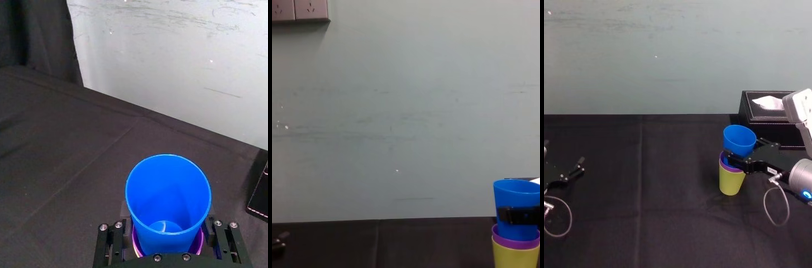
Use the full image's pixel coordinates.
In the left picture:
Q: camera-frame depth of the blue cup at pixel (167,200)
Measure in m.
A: approximately 0.188 metres
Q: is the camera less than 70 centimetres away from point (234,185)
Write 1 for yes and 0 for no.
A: 1
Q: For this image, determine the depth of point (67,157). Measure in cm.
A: approximately 41.9 centimetres
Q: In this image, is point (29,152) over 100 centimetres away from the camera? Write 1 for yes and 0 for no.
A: 0
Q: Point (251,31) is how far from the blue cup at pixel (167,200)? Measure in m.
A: approximately 0.534 metres
